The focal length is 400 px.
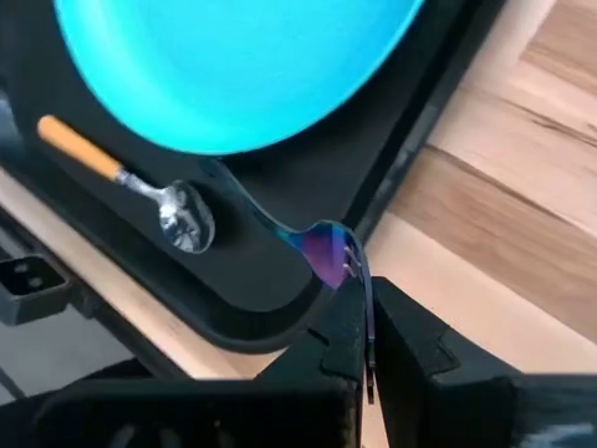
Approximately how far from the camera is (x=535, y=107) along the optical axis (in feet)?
0.609

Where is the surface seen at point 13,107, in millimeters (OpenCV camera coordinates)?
(-235, -96, 349)

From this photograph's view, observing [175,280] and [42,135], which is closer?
[175,280]

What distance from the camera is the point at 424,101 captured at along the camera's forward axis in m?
0.193

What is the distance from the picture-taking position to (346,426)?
0.035 m

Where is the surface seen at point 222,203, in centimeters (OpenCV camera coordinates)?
(-5.0, -1.3, 27.0)

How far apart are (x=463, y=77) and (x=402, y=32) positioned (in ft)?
0.150

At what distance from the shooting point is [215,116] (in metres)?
0.251

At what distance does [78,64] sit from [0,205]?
18.8cm

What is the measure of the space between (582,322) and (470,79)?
0.435 feet

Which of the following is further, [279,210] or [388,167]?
[279,210]

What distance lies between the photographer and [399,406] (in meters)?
0.072

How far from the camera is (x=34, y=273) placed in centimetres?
32.1

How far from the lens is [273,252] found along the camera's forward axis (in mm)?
256

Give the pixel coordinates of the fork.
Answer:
[299, 234]

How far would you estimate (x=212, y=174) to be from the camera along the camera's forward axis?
0.271 meters

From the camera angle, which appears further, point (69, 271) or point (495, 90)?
point (69, 271)
